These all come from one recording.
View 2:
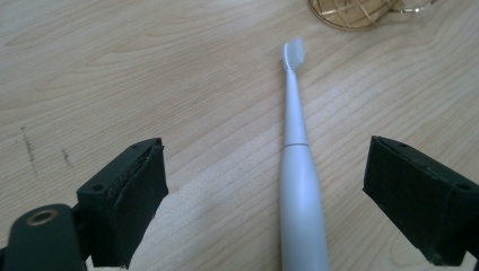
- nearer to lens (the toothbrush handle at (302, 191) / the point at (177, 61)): The toothbrush handle at (302, 191).
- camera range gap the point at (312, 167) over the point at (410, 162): 77 mm.
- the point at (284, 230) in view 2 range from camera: 141 mm.
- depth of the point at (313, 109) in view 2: 180 mm.
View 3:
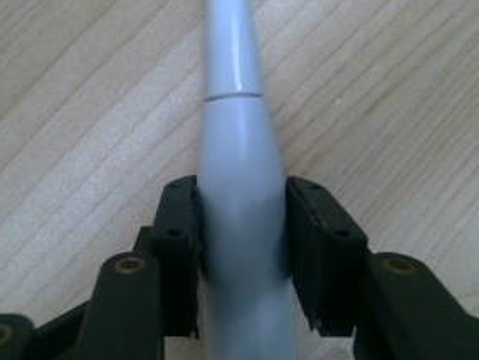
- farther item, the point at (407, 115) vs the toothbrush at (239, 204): The point at (407, 115).
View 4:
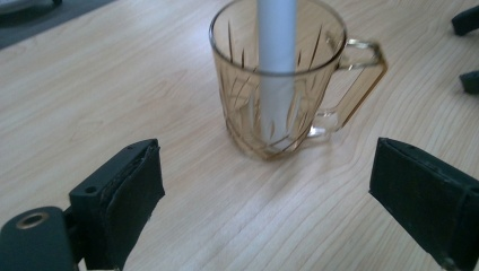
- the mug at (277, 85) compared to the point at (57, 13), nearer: The mug at (277, 85).
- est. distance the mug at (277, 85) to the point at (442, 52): 250 mm.
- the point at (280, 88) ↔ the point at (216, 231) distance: 111 mm.
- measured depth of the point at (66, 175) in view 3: 107 mm.
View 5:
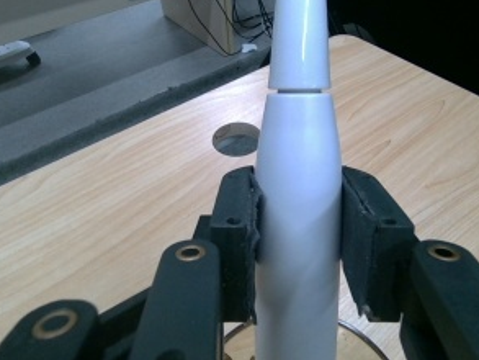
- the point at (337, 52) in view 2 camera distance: 196 mm.
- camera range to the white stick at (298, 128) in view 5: 88 mm.
